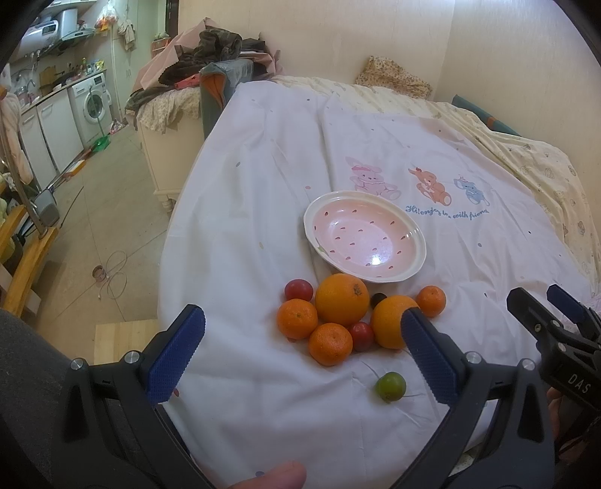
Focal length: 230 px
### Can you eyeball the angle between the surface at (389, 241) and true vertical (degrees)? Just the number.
84

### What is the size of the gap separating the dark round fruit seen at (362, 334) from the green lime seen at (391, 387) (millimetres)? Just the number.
37

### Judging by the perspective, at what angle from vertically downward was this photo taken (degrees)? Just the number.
41

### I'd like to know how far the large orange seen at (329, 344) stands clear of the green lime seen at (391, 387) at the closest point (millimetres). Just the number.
43

